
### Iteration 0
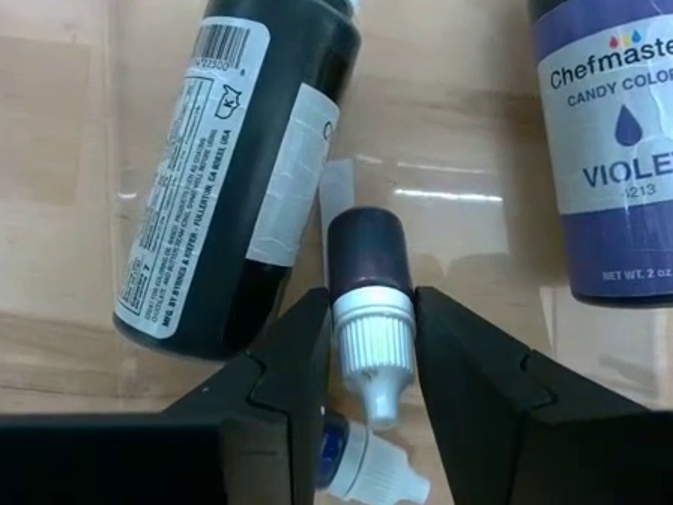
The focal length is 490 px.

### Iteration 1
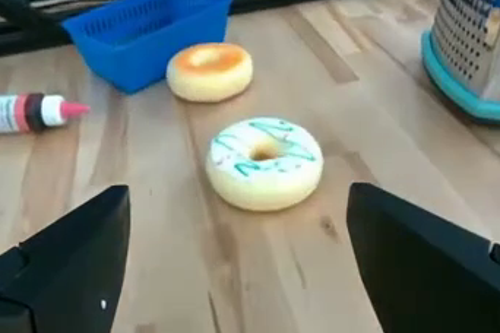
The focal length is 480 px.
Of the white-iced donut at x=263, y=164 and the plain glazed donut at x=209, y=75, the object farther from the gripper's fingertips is the plain glazed donut.
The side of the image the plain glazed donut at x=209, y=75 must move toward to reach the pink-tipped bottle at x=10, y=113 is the left.
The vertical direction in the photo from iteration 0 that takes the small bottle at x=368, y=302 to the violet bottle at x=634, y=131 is up.
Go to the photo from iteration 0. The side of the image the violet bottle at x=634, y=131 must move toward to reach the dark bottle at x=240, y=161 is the left.
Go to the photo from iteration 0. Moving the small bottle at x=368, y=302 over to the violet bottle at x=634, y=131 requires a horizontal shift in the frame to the right.
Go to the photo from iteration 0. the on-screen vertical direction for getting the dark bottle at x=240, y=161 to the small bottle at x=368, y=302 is down
